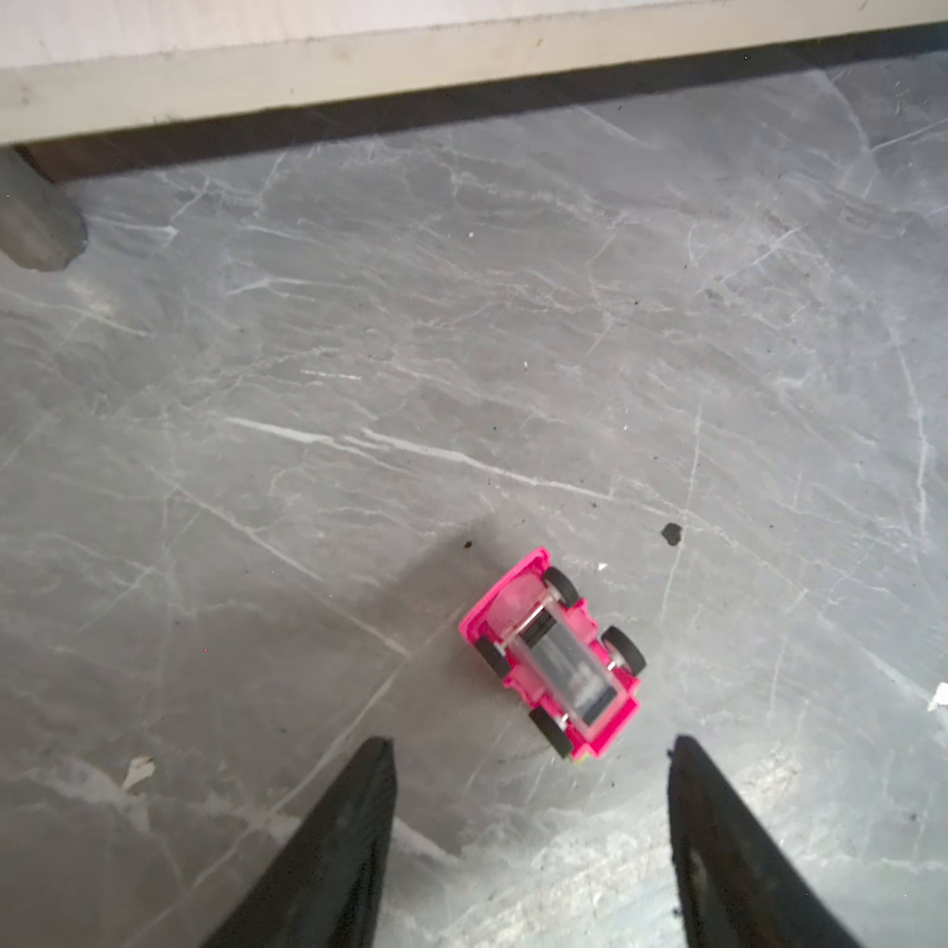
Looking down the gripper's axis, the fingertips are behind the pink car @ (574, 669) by 0.036 meters.
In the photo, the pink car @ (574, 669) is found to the right of the gripper.
